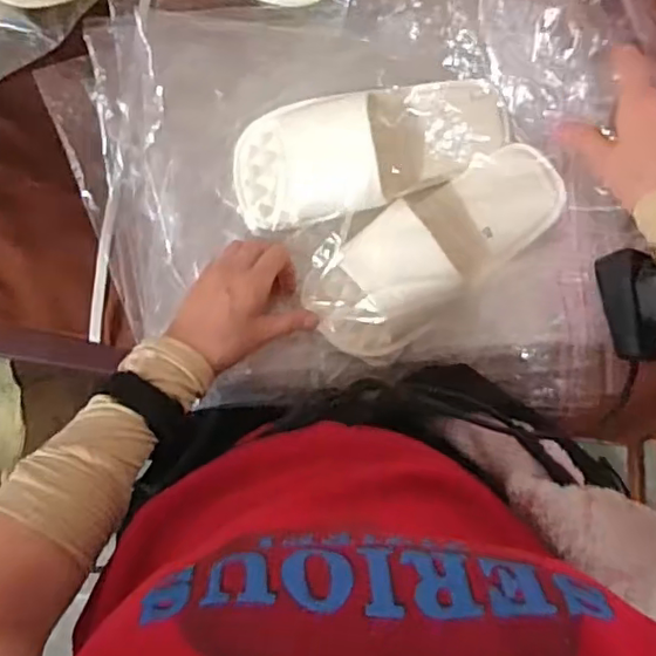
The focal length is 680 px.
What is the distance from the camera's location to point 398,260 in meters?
0.551

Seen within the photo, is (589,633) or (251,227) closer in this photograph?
(589,633)

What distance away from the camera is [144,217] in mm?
575

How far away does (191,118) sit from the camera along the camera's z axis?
0.558m

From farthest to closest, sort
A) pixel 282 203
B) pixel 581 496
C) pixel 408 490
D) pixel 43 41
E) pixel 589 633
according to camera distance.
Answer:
pixel 282 203 > pixel 43 41 > pixel 581 496 > pixel 408 490 > pixel 589 633

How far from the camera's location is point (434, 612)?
0.899ft

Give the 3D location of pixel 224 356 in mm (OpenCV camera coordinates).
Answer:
(-77, 21, 508)

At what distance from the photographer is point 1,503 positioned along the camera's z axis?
0.405 meters

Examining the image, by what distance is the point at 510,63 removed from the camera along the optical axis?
1.878 ft

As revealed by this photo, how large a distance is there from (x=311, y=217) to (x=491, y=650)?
0.379m

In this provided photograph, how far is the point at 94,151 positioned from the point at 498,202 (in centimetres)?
34.1

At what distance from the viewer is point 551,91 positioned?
56.6cm

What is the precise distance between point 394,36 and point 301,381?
30.0cm

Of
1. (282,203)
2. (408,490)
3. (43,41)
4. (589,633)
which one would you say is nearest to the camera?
(589,633)

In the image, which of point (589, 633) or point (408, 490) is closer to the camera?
point (589, 633)

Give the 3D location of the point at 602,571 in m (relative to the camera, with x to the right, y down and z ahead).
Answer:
(0.164, 0.145, 0.408)

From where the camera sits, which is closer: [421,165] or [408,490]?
[408,490]

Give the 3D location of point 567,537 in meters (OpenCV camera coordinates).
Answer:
(0.149, 0.130, 0.423)

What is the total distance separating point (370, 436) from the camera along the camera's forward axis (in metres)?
0.429

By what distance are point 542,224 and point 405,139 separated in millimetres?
137

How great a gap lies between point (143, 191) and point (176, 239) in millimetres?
48

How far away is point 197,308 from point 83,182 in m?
0.156

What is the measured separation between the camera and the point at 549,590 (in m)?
0.283
